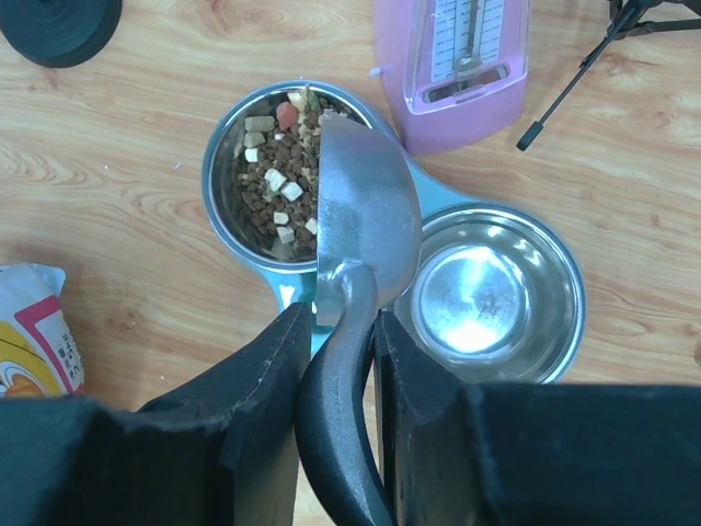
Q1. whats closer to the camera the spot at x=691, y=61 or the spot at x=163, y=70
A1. the spot at x=691, y=61

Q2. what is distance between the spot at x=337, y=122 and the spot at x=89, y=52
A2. 33.5cm

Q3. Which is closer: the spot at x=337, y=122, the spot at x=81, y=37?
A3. the spot at x=337, y=122

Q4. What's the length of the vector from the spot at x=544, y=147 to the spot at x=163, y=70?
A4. 31.8cm

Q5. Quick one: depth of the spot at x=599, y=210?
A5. 34.5cm

